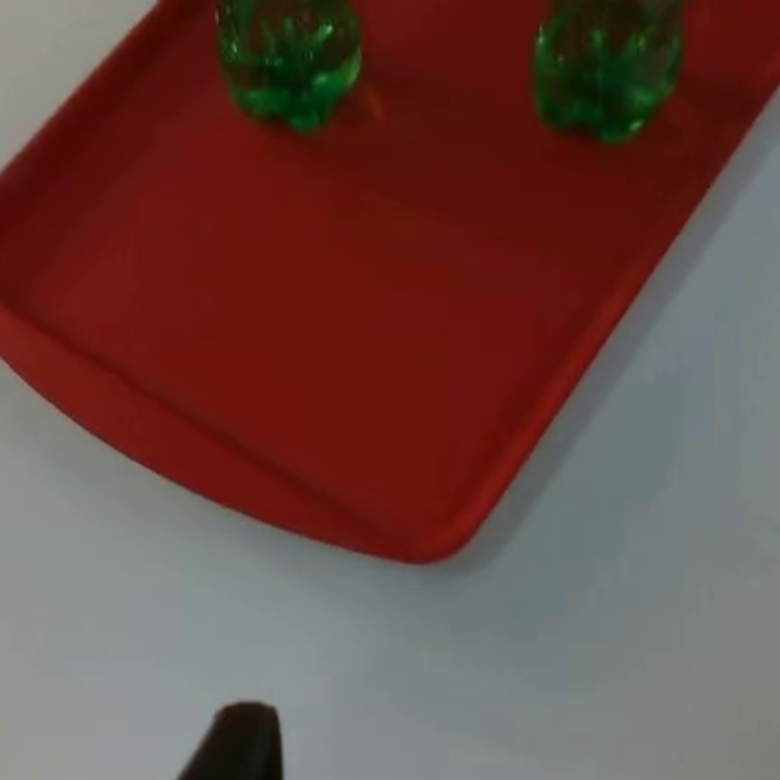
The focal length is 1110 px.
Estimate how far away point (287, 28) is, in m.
0.457
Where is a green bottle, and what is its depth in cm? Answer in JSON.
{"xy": [289, 54], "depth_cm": 46.7}
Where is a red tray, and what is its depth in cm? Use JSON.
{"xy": [334, 329], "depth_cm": 45.5}
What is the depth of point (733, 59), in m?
0.492
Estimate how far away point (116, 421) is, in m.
0.433
